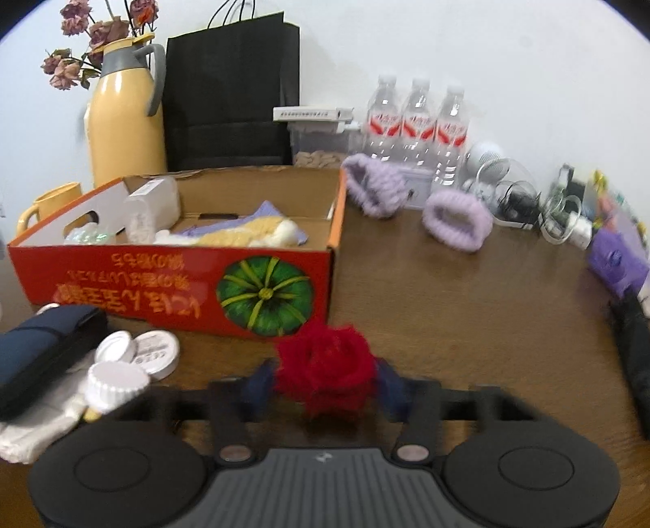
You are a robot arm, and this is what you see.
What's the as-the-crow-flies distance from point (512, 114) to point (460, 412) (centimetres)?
61.6

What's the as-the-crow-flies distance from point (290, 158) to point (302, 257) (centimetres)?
38.5

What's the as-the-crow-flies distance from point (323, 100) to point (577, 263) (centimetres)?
53.5

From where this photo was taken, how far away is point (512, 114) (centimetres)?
43.3

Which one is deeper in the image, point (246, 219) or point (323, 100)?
point (323, 100)

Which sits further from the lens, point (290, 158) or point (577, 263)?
point (290, 158)

